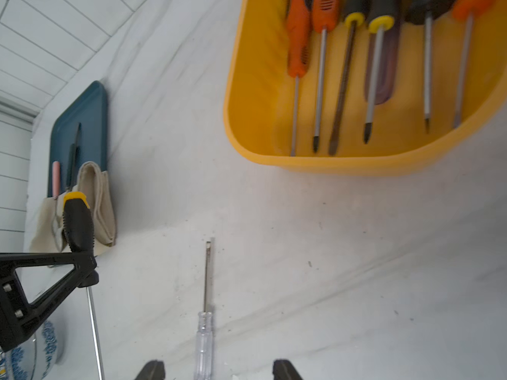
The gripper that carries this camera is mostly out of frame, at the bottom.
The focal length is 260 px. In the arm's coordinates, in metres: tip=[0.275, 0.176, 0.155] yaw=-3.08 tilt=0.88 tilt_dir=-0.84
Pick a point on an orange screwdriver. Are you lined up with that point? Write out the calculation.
Orange screwdriver: pixel (297, 44)
Spot straight below the gripper: (324, 324)
Offset right in the picture ≈ -0.002 m
Offset up in the picture ≈ 0.224 m
Picture right, in the arm's axes = (cos(yaw), sin(yaw)) = (cos(-3.08), sin(-3.08)) = (-0.998, -0.062)
Picture up, in the arm's axes = (-sin(yaw), cos(yaw)) = (0.062, -0.998)
Move = offset right × picture right + offset up × picture up = -0.002 × (-0.998, -0.062) + 0.224 × (0.062, -0.998) = (0.016, -0.223) m
Goal = tip + move = (0.275, 0.176) + (0.016, -0.223) = (0.291, -0.047) m
Length of the move = √(0.016² + (-0.223)²) = 0.224 m
Lined up (within 0.02 m)? 0.224 ≥ 0.02, so no
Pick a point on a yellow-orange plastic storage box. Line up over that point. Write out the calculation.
Yellow-orange plastic storage box: pixel (272, 93)
Spot straight below the gripper: (324, 324)
Offset right in the picture ≈ -0.032 m
Offset up in the picture ≈ 0.196 m
Picture right, in the arm's axes = (cos(yaw), sin(yaw)) = (cos(-3.08), sin(-3.08)) = (-0.998, -0.062)
Picture up, in the arm's axes = (-sin(yaw), cos(yaw)) = (0.062, -0.998)
Move = offset right × picture right + offset up × picture up = -0.032 × (-0.998, -0.062) + 0.196 × (0.062, -0.998) = (0.044, -0.194) m
Goal = tip + move = (0.275, 0.176) + (0.044, -0.194) = (0.319, -0.018) m
Length of the move = √(0.044² + (-0.194)²) = 0.199 m
Lined up before the move (within 0.02 m)? 0.199 ≥ 0.02, so no
